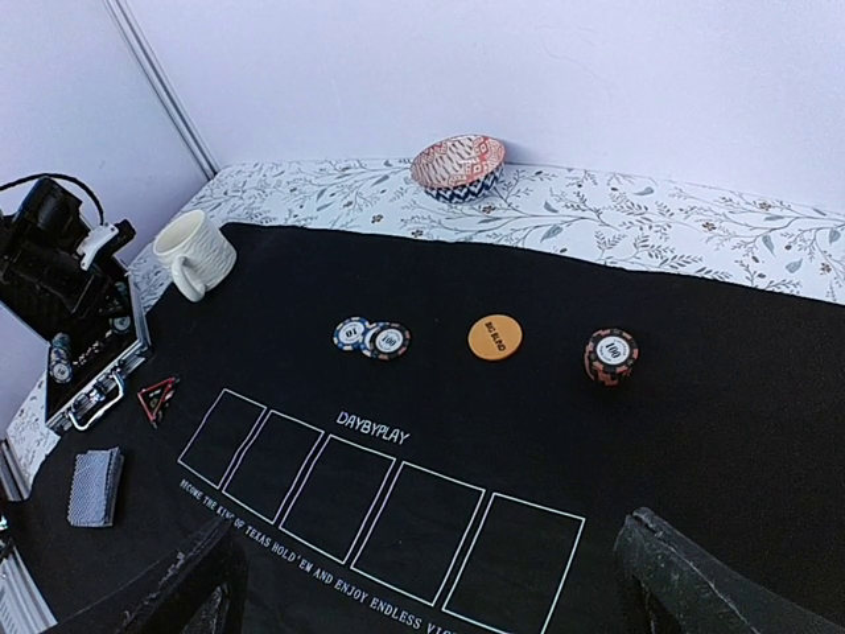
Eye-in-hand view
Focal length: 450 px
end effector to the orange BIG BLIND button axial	291 mm.
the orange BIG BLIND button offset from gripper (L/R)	Right 62 mm.
